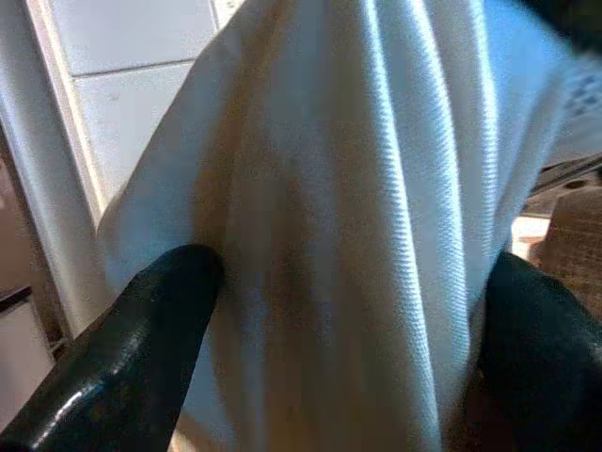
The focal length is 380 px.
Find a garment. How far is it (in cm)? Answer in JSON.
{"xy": [354, 148], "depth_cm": 6.1}
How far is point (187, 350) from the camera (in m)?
0.08
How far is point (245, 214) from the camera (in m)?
0.09
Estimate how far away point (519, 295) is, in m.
0.07
